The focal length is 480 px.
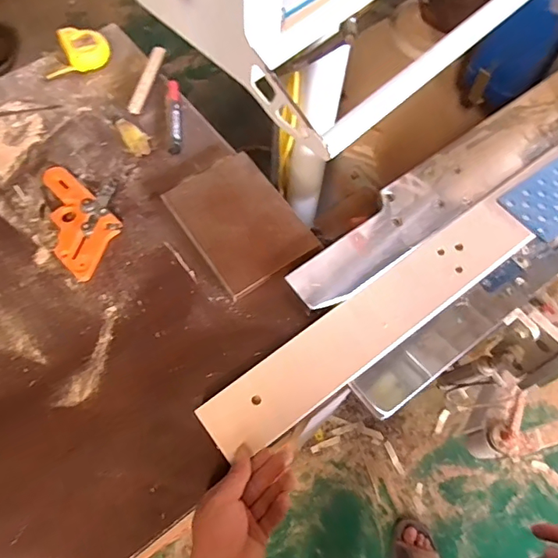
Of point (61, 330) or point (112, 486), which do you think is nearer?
point (112, 486)

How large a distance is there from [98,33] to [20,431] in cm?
63.0

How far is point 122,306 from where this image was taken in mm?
625

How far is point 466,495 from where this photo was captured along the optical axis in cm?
133.7

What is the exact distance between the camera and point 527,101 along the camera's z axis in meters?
0.769

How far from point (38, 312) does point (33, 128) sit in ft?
1.032

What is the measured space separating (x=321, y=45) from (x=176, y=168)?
292mm

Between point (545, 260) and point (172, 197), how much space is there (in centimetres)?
51.2

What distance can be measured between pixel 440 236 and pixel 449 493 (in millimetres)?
973

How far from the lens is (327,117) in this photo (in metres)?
0.690

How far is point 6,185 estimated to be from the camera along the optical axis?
0.695 meters

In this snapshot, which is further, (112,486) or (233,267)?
(233,267)

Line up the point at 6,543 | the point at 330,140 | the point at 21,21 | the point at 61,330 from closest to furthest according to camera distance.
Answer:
1. the point at 330,140
2. the point at 6,543
3. the point at 61,330
4. the point at 21,21

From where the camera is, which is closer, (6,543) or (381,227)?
(6,543)

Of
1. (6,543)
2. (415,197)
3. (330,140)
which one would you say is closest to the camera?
(330,140)

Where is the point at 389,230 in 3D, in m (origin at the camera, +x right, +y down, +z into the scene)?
(0.145, -0.064, 0.649)

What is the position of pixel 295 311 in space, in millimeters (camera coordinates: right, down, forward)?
(21, 43, 632)

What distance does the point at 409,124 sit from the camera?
1.156 meters

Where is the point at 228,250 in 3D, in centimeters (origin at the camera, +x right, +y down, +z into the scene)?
(-6.8, -3.8, 64.3)

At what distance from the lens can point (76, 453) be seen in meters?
0.546

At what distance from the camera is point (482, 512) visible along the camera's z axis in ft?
4.334

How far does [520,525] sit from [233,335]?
115.8 cm

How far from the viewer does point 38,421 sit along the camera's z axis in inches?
21.75
